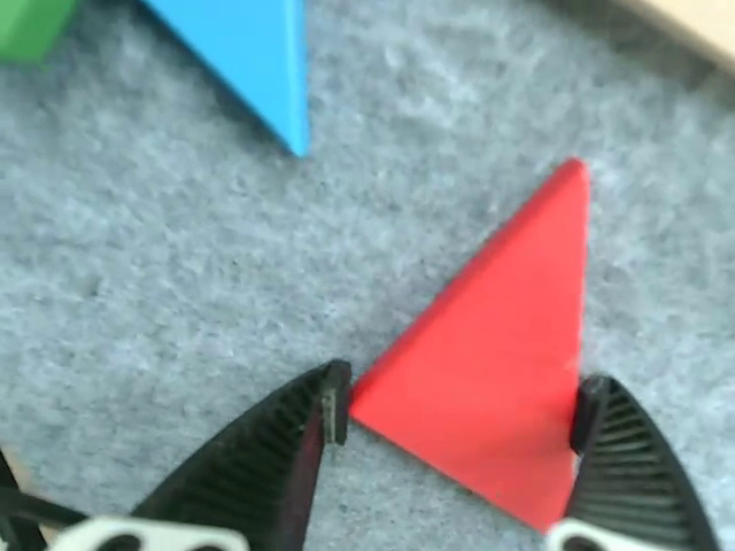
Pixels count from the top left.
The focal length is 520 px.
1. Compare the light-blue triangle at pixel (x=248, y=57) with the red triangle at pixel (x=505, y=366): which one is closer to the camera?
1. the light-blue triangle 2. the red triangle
1.
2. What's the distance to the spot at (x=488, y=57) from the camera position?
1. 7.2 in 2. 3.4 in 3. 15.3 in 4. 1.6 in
2.
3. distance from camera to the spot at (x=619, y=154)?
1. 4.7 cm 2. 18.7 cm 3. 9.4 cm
3.
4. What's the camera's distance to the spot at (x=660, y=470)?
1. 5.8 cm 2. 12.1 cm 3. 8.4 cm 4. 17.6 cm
3.
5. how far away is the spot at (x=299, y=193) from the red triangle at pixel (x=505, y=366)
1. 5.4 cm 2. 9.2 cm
1.
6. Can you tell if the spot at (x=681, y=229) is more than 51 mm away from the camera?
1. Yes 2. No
1.
